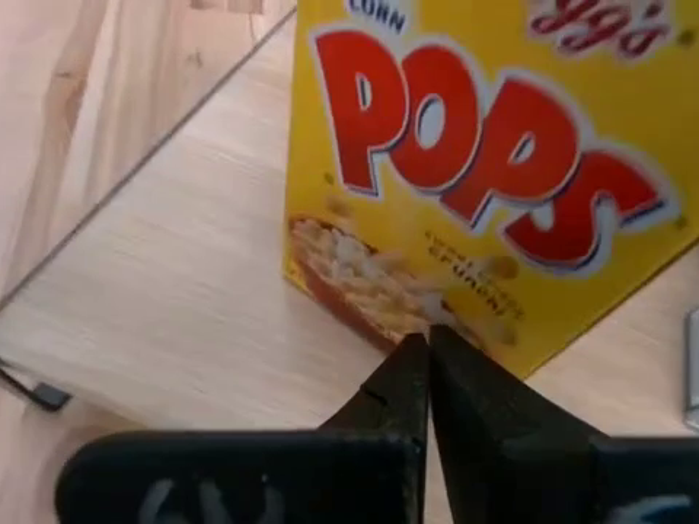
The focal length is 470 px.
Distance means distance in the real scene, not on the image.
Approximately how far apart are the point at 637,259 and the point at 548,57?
0.115 ft

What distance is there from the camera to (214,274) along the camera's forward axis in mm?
139

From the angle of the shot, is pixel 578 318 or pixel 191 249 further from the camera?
pixel 191 249

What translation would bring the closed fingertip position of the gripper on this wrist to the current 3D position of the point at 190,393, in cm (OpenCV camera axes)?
(-5.6, 1.3, 1.2)

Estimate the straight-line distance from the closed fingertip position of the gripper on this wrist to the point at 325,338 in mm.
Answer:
35

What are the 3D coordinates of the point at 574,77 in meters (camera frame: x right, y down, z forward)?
(0.029, -0.024, 0.059)

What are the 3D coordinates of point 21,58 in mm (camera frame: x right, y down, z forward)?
(-160, -100, 243)

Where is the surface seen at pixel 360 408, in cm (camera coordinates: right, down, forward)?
(0.2, 2.1, 6.7)

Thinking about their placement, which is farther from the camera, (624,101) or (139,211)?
(139,211)

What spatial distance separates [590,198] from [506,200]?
1.3 centimetres

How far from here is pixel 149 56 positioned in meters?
0.261

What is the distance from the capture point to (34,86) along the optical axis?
9.20 inches

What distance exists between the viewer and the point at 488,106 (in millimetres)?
68

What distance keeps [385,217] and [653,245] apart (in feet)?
0.158

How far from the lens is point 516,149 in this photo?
7.1 cm

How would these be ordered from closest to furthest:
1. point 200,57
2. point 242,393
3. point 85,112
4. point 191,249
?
point 242,393 → point 191,249 → point 85,112 → point 200,57

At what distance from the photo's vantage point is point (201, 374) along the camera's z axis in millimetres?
123

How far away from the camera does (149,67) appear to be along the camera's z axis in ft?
0.839

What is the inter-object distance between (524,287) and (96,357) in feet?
0.336

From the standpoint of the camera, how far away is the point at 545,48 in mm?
59

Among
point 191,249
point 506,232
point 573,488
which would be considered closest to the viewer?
point 573,488

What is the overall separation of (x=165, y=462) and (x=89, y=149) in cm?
21.6

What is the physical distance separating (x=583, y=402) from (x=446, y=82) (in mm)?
113

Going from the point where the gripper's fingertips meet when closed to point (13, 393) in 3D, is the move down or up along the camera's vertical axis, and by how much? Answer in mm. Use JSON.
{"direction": "down", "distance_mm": 22}

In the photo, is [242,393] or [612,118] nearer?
[612,118]

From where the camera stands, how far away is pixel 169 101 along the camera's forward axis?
244 mm

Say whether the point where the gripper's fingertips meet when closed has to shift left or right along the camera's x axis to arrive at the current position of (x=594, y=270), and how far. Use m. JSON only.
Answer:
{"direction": "right", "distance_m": 0.024}
